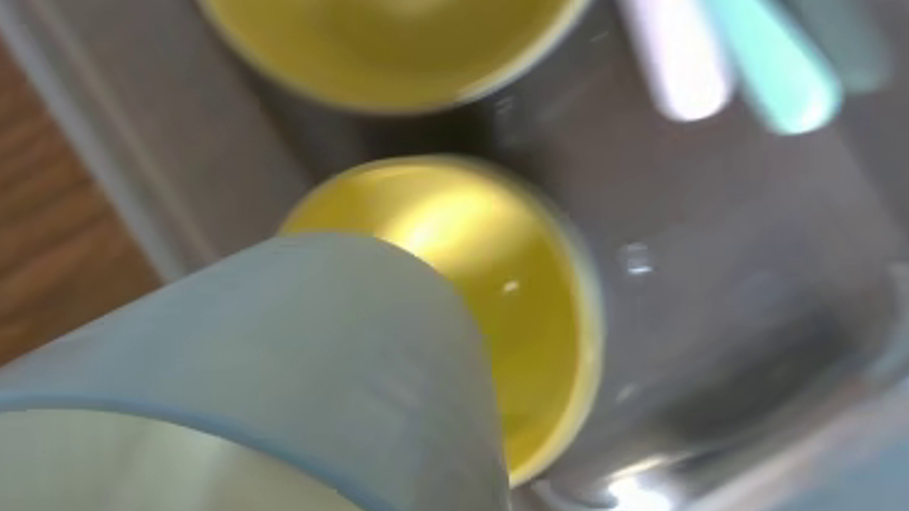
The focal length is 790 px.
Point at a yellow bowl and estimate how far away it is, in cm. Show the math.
Position in the image: (430, 204)
Edge pixels: (366, 165), (588, 408)
Apparent size = √((588 − 366)² + (408 − 165)²) = 329 px
Actual size ≈ 6.9 cm
Distance = focal length × actual size ÷ apparent size = 790 × 6.9 ÷ 329 = 16.6 cm
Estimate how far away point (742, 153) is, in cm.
26.1
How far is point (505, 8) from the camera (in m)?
0.241
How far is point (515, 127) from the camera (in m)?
0.270
